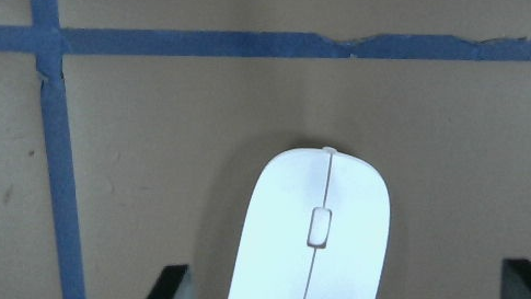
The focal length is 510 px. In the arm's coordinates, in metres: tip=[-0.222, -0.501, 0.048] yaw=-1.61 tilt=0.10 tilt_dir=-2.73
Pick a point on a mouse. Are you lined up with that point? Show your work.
Mouse: at (314, 239)
Going straight down, the gripper lands at: (332, 219)
Gap right in the image ~ -0.008 m
Gap up in the image ~ -0.008 m
Image right, in the arm's axes = (cos(yaw), sin(yaw)) = (cos(-1.61), sin(-1.61)) = (-0.039, -0.999)
Image up, in the arm's axes = (-sin(yaw), cos(yaw)) = (0.999, -0.039)
Move = gap right * image right + gap up * image up = -0.008 * (-0.039, -0.999) + (-0.008) * (0.999, -0.039) = (-0.008, 0.008) m
Goal = tip + move = (-0.222, -0.501) + (-0.008, 0.008) = (-0.230, -0.493) m
Length of the move = sqrt((-0.008)**2 + 0.008**2) = 0.011 m
Lined up (within 0.02 m)? 0.011 < 0.02, so yes
